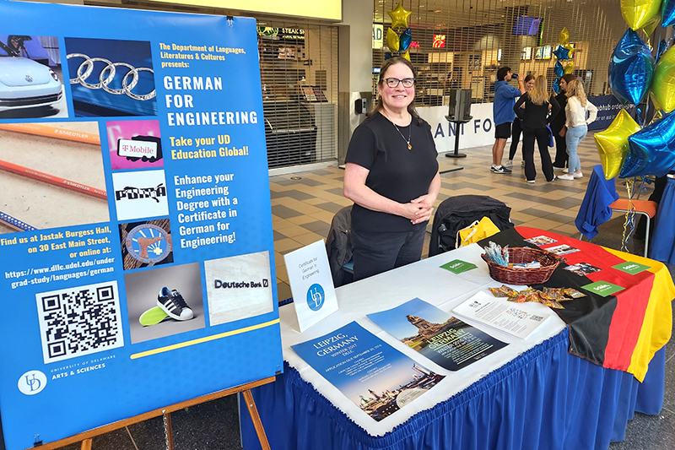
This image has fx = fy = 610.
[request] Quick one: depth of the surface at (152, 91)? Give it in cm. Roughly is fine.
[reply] roughly 162cm
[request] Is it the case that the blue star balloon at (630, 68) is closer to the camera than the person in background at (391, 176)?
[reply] no
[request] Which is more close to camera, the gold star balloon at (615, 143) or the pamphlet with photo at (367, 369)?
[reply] the pamphlet with photo
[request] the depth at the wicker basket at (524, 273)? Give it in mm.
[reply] roughly 2329mm
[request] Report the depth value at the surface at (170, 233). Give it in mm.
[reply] roughly 1669mm
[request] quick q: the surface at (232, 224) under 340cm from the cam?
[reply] yes
